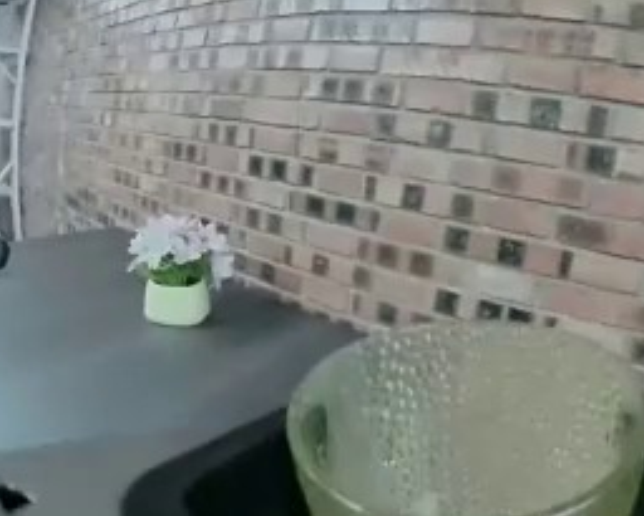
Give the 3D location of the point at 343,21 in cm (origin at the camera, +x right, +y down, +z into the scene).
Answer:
(1.5, -46.9, 69.5)

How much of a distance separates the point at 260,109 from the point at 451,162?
48.1cm

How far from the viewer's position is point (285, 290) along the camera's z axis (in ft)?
3.022

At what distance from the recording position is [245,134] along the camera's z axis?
913mm

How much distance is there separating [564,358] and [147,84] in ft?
4.518

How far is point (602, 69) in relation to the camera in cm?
42.1

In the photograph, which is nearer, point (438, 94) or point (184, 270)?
point (438, 94)

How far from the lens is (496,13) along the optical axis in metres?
0.507

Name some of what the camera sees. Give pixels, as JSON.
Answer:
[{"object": "cup", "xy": [471, 502]}]

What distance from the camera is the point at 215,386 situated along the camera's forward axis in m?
0.615

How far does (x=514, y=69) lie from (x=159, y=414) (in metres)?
0.744

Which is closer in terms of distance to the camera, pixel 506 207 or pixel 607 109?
pixel 607 109

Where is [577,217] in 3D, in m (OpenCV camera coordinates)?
(0.390, -0.058, 0.495)

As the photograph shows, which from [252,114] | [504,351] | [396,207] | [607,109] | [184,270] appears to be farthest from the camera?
[252,114]

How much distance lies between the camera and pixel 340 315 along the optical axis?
83.2 centimetres

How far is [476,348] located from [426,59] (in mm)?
645

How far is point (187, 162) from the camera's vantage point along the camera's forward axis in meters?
1.078

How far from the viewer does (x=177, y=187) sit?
3.694 ft
